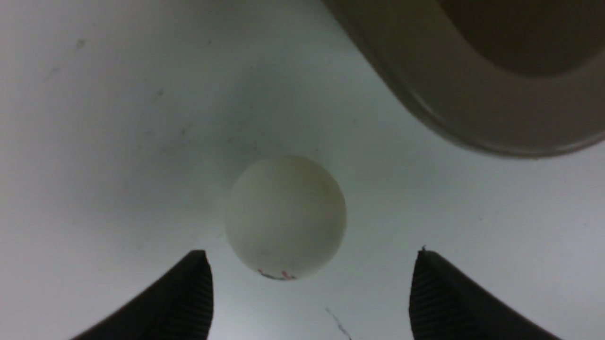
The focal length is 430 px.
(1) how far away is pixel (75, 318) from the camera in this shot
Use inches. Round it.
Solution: That's 6 in.
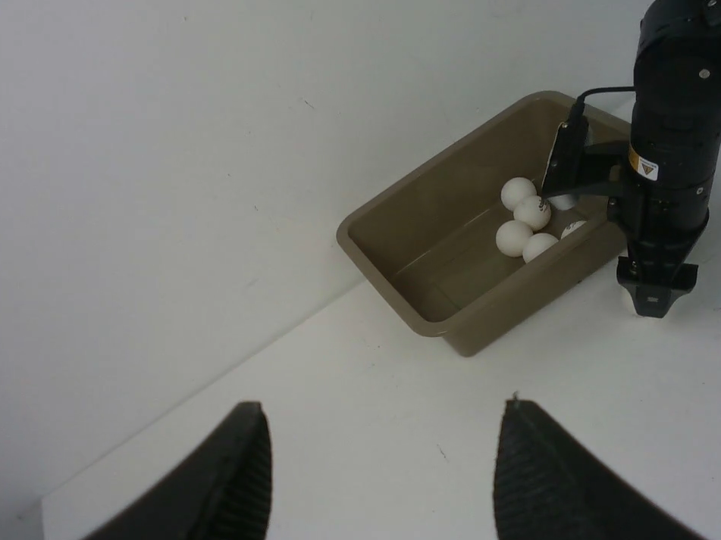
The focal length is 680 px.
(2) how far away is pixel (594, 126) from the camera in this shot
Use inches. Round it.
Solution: That's 28 in.
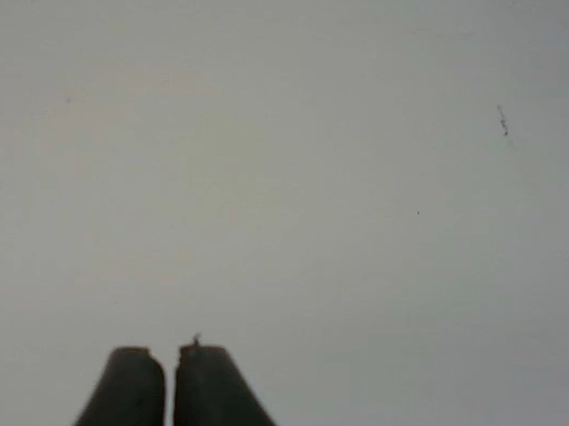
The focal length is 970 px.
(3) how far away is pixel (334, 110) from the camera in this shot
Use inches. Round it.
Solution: That's 15 in.
